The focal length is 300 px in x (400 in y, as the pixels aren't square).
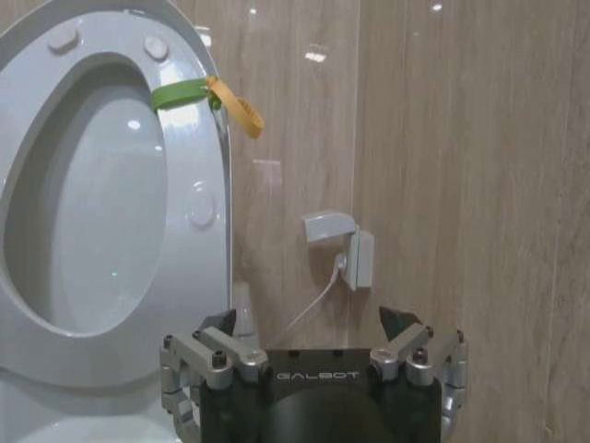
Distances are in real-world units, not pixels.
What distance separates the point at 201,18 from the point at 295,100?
27.4 cm

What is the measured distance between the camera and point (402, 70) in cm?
55.0

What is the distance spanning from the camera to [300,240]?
789 mm

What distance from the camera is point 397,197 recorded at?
0.553m

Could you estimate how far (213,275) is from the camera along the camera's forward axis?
381 mm

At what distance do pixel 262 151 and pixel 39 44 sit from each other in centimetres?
45.0

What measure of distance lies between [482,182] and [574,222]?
0.358 feet

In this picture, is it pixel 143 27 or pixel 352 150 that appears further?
pixel 352 150

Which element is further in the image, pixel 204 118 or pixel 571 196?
pixel 204 118

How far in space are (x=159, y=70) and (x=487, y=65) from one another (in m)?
0.438

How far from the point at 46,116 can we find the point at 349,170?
24.73 inches

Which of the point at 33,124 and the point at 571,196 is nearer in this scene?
the point at 571,196

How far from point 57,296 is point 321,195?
57.0cm

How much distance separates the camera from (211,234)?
387 mm

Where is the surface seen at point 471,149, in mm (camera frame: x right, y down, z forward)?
(212, -71, 365)

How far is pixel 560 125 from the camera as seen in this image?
25.9 cm

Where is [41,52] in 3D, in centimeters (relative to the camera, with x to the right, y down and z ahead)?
(-37.6, -19.0, 42.7)

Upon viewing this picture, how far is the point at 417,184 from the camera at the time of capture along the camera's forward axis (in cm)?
48.6

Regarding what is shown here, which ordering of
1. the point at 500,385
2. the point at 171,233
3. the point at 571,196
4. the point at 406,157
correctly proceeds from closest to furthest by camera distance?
1. the point at 571,196
2. the point at 500,385
3. the point at 171,233
4. the point at 406,157

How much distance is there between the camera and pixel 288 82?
0.775 meters

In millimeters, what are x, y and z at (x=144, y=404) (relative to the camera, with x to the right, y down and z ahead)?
(-213, 183, 402)

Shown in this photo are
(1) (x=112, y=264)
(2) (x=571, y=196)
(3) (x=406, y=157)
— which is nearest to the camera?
(2) (x=571, y=196)

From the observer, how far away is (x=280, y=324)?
775mm
